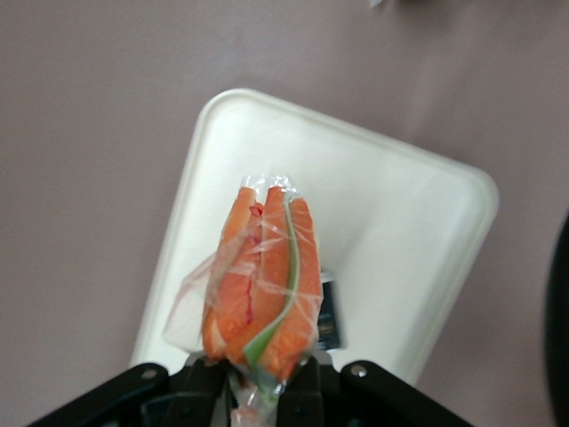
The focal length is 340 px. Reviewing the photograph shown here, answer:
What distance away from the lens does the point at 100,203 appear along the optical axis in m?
0.296

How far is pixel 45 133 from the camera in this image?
0.282 metres

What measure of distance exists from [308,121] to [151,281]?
202 millimetres

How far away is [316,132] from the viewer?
0.290m

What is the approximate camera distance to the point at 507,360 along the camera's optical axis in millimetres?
351

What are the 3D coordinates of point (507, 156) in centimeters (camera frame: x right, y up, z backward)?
(19.5, 5.2, -30.3)

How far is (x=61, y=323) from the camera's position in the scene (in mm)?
320

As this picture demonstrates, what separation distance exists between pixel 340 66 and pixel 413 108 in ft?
0.236

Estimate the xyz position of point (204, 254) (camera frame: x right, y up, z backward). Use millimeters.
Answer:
(-75, -37, -308)

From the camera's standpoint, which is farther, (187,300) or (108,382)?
(187,300)

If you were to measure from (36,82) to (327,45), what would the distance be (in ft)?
0.774

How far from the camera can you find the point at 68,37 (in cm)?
26.6

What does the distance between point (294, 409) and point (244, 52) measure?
0.872ft

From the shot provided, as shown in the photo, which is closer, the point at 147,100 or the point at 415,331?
the point at 147,100

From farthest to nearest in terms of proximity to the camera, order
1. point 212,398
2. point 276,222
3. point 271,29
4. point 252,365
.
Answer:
point 271,29 > point 276,222 > point 252,365 > point 212,398

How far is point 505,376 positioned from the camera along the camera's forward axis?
35.6 centimetres

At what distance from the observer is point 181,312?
0.260 meters
